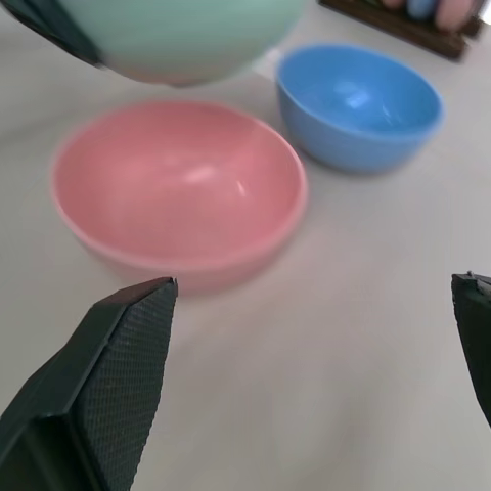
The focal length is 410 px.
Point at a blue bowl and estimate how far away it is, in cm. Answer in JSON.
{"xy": [358, 109], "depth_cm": 35.9}
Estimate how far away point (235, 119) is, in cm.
26.1
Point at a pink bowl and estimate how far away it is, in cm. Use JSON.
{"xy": [187, 191], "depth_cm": 27.6}
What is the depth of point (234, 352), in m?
0.21
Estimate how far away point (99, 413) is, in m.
0.06
